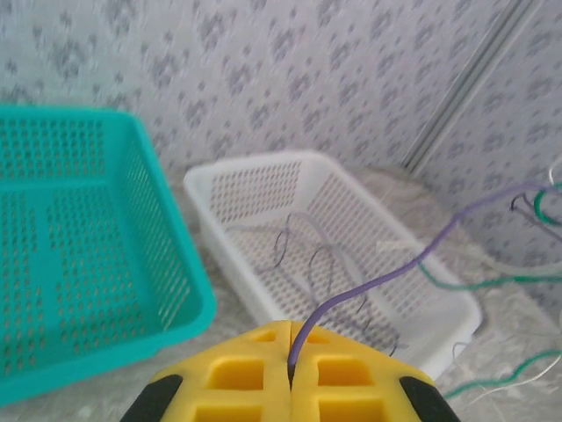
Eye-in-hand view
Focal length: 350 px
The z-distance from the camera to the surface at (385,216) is 508mm.
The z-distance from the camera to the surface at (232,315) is 428mm.
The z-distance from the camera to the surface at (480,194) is 796mm.
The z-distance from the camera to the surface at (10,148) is 427mm.
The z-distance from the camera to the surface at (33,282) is 371mm.
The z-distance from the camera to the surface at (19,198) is 442mm.
